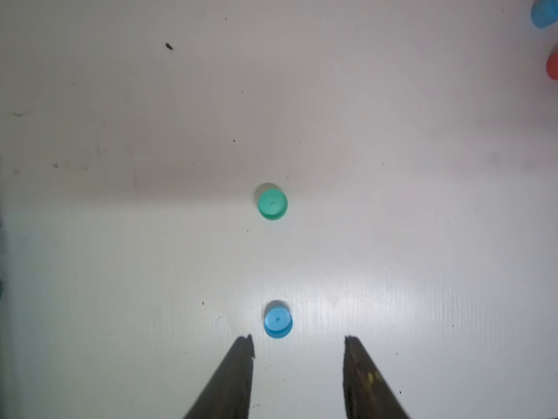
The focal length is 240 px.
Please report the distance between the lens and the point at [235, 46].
~21.3 cm.
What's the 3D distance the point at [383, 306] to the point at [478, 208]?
~13.7 cm.
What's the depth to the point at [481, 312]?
~24.4 cm.
